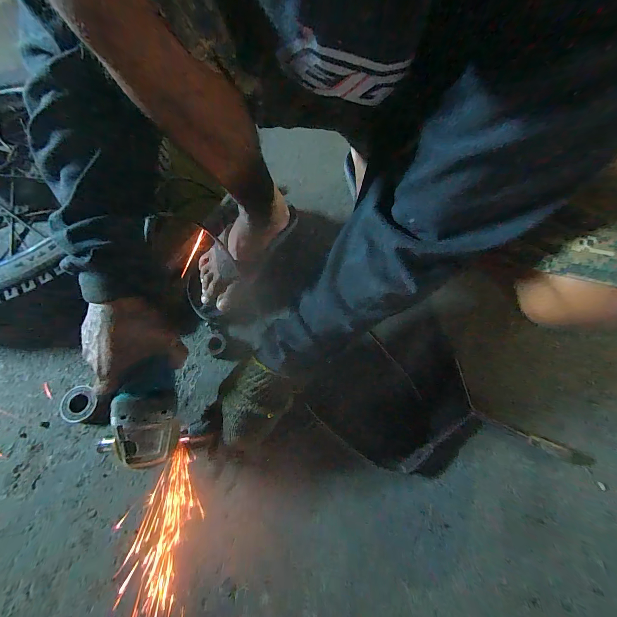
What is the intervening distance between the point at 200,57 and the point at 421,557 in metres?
0.55

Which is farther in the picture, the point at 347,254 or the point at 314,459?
the point at 314,459

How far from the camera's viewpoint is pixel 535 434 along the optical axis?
414mm

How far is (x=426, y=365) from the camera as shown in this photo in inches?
18.14

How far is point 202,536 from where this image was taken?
1.237ft

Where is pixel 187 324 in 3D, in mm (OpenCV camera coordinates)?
(-187, 24, 470)

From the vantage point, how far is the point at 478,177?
18.6cm

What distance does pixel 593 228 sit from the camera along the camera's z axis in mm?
209

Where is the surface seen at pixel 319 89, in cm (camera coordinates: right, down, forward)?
(0.7, -14.2, 19.6)

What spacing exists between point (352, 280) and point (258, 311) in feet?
0.79

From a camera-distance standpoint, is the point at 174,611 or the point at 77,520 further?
the point at 77,520

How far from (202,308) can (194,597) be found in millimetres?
361

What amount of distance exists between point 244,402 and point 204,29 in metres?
0.32

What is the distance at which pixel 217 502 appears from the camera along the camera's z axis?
38.8 cm

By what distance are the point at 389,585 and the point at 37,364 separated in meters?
0.58

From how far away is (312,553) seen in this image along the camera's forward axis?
0.38 metres

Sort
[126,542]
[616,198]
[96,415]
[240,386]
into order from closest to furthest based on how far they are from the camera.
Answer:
[616,198] < [240,386] < [126,542] < [96,415]

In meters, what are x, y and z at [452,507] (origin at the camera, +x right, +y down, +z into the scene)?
(0.182, 0.253, 0.384)

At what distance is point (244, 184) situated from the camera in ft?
1.28

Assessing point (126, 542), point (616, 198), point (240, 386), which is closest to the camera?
point (616, 198)

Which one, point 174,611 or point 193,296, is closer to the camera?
point 174,611

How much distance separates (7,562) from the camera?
1.217ft

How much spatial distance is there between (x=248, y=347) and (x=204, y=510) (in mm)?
218
